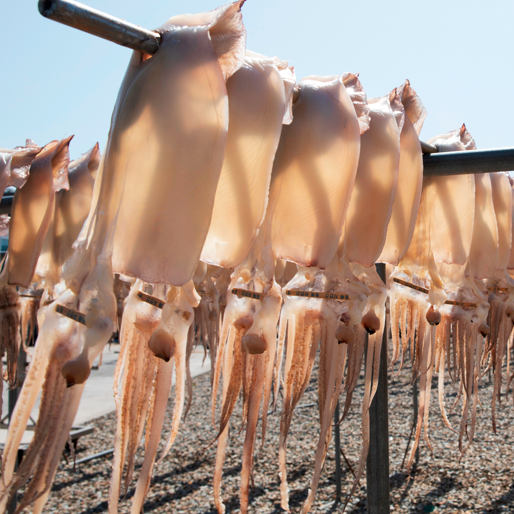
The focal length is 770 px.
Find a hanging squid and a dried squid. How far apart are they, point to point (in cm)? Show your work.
Hanging squid: pixel (314, 237), depth ≈ 92.9 cm
Dried squid: pixel (374, 238), depth ≈ 98.0 cm
Gap across the image ≈ 8.1 cm
Depth gap = 98.0 − 92.9 = 5.1 cm
Straight-line distance = √(gap across the image² + depth gap²) = √(8.1² + 5.1²) = 9.6 cm
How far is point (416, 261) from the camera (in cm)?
116.6
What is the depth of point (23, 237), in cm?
107.8
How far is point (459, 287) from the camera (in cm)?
122.8
